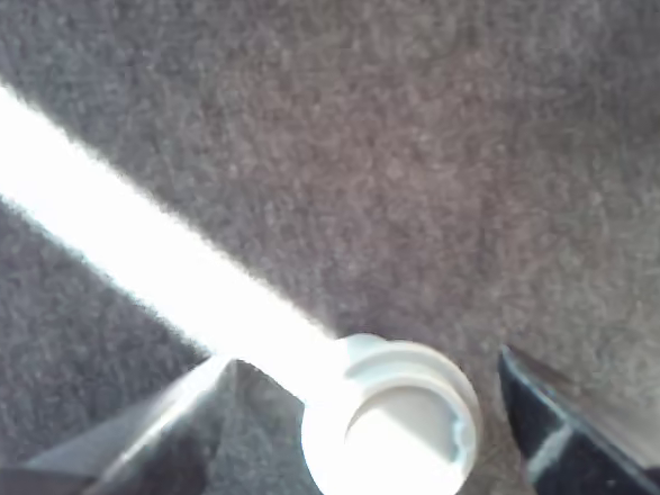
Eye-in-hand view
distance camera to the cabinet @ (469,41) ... not in this picture
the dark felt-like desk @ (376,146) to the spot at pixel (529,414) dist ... 7.5 cm
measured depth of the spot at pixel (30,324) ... 12.8 cm
